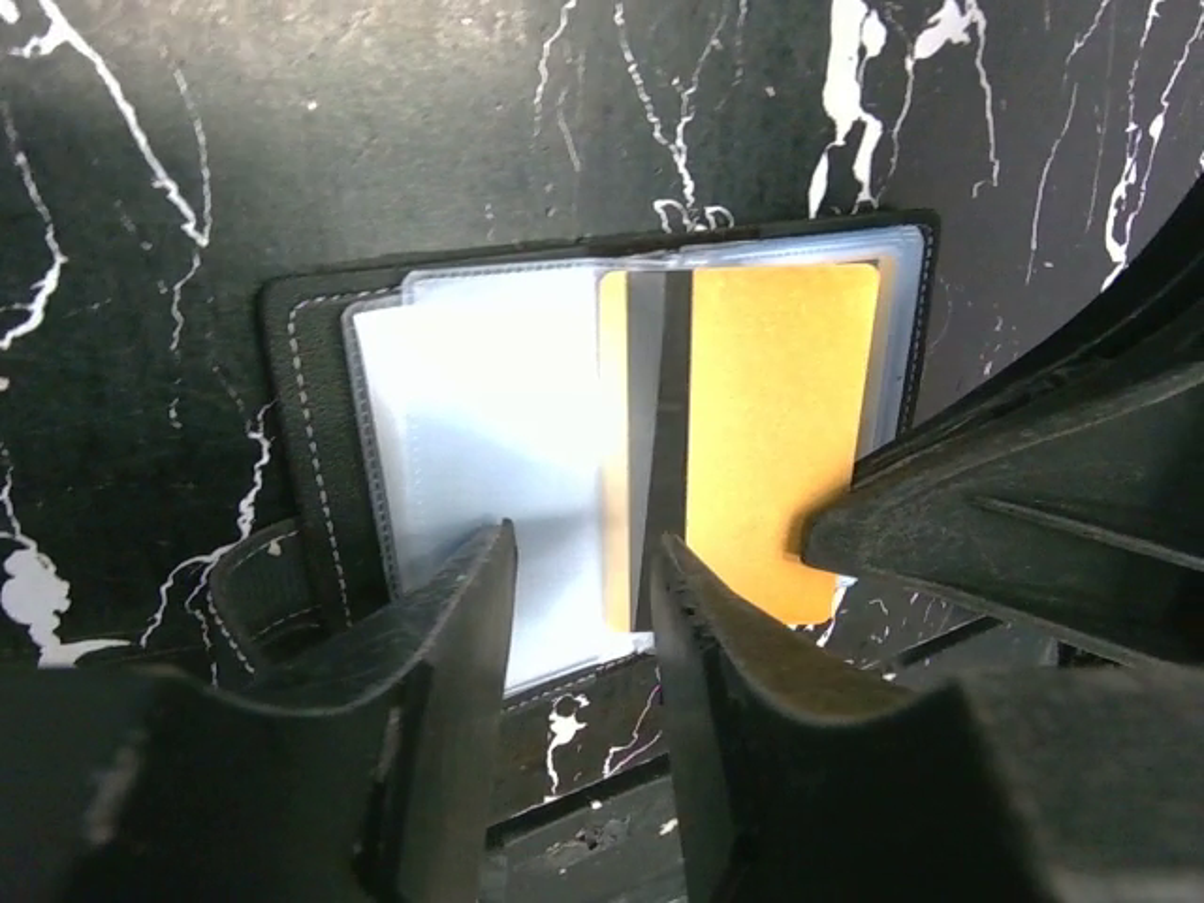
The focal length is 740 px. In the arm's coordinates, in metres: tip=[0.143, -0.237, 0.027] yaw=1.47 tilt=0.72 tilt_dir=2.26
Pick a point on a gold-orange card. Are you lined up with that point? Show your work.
Gold-orange card: at (774, 431)
Spot straight below the gripper: (553, 529)
Error right in the picture ~ 0.043 m
Error up in the picture ~ 0.020 m
Picture right, in the arm's axes = (cos(yaw), sin(yaw)) = (cos(1.47), sin(1.47)) = (0.101, 0.995)
Picture up, in the arm's axes = (-sin(yaw), cos(yaw)) = (-0.995, 0.101)
Move = error right * picture right + error up * picture up = 0.043 * (0.101, 0.995) + 0.020 * (-0.995, 0.101) = (-0.016, 0.045) m
Goal = tip + move = (0.143, -0.237) + (-0.016, 0.045) = (0.127, -0.192) m
Length of the move = sqrt((-0.016)**2 + 0.045**2) = 0.048 m
Lined up (within 0.02 m)? 0.048 >= 0.02, so no
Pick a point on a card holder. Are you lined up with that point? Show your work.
Card holder: at (311, 414)
Spot straight below the gripper: (553, 529)
Error right in the picture ~ -0.046 m
Error up in the picture ~ 0.033 m
Picture right, in the arm's axes = (cos(yaw), sin(yaw)) = (cos(1.47), sin(1.47)) = (0.101, 0.995)
Picture up, in the arm's axes = (-sin(yaw), cos(yaw)) = (-0.995, 0.101)
Move = error right * picture right + error up * picture up = -0.046 * (0.101, 0.995) + 0.033 * (-0.995, 0.101) = (-0.037, -0.042) m
Goal = tip + move = (0.143, -0.237) + (-0.037, -0.042) = (0.106, -0.279) m
Length of the move = sqrt((-0.037)**2 + (-0.042)**2) = 0.056 m
Lined up (within 0.02 m)? 0.056 >= 0.02, so no
